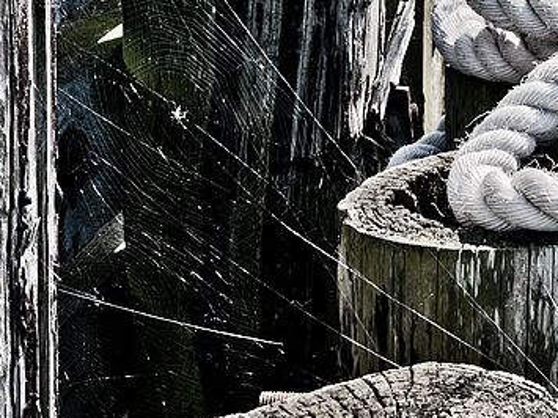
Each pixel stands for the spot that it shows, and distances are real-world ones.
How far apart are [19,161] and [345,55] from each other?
3.88 feet

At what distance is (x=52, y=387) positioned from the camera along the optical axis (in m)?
2.09

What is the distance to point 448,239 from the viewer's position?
7.16ft

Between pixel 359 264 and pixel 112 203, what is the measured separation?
1015 mm

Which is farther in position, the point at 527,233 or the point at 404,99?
the point at 404,99

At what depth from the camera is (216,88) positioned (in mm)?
2957

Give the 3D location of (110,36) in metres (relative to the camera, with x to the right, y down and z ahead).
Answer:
(-0.31, -0.32, 3.06)

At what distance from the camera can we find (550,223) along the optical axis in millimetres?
2165

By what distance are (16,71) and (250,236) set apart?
1.21 metres

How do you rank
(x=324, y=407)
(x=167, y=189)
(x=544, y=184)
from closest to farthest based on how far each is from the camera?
1. (x=324, y=407)
2. (x=544, y=184)
3. (x=167, y=189)

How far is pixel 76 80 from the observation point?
9.95 ft

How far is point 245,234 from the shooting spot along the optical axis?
3.04 m

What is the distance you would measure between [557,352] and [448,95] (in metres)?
0.96

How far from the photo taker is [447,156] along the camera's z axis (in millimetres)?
2464

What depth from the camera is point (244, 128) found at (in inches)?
118

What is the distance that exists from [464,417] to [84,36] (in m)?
1.50

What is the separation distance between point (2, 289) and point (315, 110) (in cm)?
119

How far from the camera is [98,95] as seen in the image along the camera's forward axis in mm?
3078

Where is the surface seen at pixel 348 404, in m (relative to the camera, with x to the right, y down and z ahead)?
(0.07, 0.21, 1.74)

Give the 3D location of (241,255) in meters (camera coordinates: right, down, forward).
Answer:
(-0.07, 0.09, 3.06)

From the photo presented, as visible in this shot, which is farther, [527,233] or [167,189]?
[167,189]

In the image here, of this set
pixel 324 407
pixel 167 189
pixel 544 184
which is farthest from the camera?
pixel 167 189
